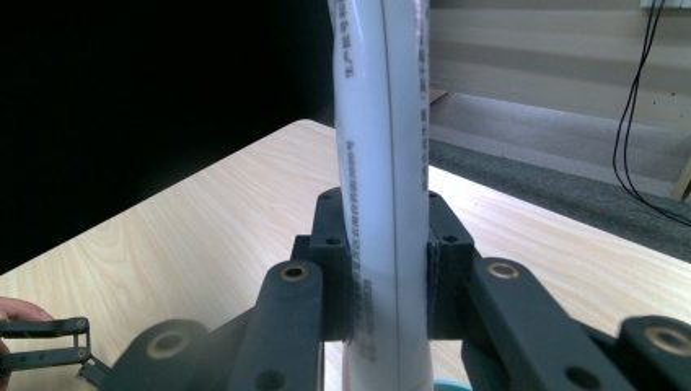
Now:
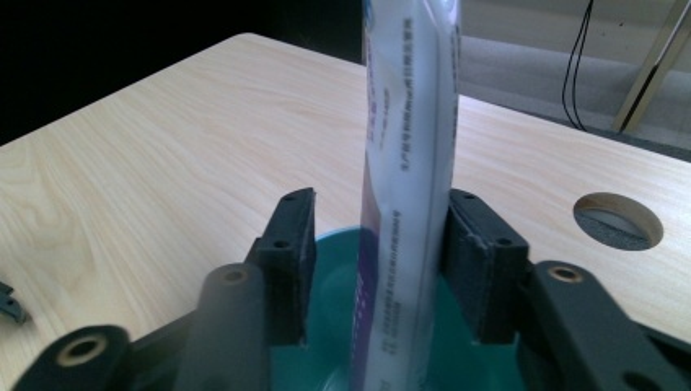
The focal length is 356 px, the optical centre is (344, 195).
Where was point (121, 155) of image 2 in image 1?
[198, 240]
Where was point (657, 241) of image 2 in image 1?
out of view
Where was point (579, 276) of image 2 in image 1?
on the gripper
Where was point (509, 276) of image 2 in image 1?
on the gripper
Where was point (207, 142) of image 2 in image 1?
[273, 232]
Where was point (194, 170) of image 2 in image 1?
[262, 260]
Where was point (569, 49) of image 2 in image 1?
[618, 116]
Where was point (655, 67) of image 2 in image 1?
out of view
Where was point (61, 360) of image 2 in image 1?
on the gripper
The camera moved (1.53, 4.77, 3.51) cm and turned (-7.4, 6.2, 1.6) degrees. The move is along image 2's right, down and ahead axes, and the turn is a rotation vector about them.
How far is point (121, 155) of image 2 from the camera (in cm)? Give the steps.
Match in image 1: (198, 240)
Lens distortion: small
Corrected for the turn = (198, 240) rotated by (7.4, -6.2, -1.6) degrees = (153, 200)
Parallax in y = 200 − 155 = 45 px
Pixels from centre = 200 − 195 = 5 px
Depth = (focal length × move down − pixels from centre × move ahead) / parallax = (356 × 4.77 − 5 × 3.51) / 45 = (1698.12 − 17.55) / 45 = 1680.57 / 45 = 37.3 cm
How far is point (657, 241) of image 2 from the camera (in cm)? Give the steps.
Match in image 1: out of view, so can't triangulate
Depth ≈ 22.3 cm
